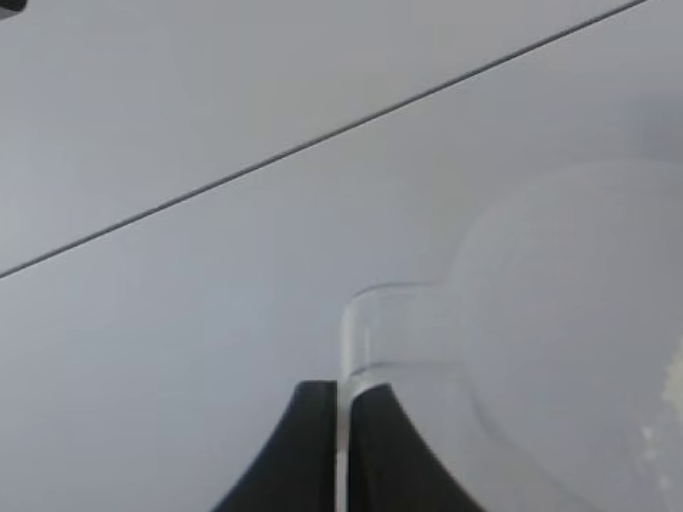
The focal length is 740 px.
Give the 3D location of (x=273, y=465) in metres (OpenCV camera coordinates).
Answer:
(-0.008, 0.026, 0.090)

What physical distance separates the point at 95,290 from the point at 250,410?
104mm

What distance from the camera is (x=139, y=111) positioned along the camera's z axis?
1.354ft

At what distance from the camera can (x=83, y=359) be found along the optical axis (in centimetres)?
37.0

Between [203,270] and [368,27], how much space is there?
16.1 cm

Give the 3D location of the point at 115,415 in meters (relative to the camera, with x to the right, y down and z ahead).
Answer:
(-0.110, 0.077, 0.359)

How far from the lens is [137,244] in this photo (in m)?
0.386

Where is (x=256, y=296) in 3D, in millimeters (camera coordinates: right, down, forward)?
(-43, 20, 370)

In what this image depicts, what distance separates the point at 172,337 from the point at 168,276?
0.032 metres

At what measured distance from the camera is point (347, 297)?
367 millimetres

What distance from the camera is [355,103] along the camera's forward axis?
0.396m

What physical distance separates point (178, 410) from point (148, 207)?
11.2cm

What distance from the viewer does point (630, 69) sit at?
0.392 meters

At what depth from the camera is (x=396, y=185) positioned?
381 millimetres

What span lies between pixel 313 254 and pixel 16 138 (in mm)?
187

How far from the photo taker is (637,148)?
0.383 meters

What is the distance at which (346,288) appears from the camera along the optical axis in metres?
0.368

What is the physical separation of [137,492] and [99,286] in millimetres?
105
